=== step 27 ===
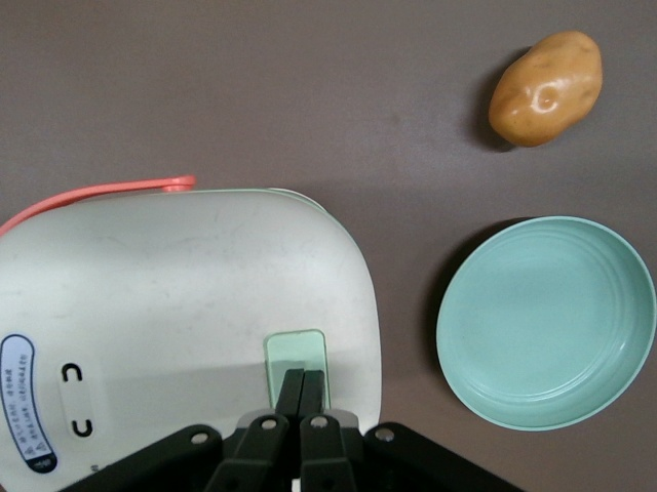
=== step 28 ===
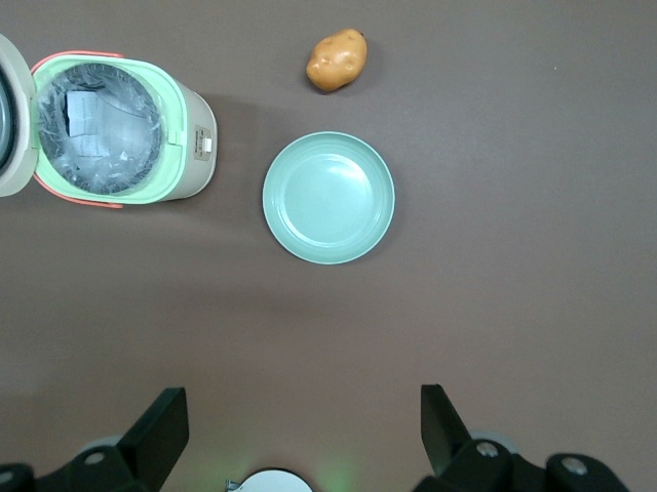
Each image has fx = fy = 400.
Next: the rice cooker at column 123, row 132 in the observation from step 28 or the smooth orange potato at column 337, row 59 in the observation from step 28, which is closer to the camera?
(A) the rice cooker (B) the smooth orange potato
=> A
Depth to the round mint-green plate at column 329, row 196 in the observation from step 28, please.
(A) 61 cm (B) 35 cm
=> A
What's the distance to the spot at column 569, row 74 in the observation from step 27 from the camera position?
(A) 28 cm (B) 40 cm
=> A
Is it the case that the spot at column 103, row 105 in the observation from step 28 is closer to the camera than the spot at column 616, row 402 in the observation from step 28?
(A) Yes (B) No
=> A
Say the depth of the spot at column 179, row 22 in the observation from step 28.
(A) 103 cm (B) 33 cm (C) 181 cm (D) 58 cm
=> D
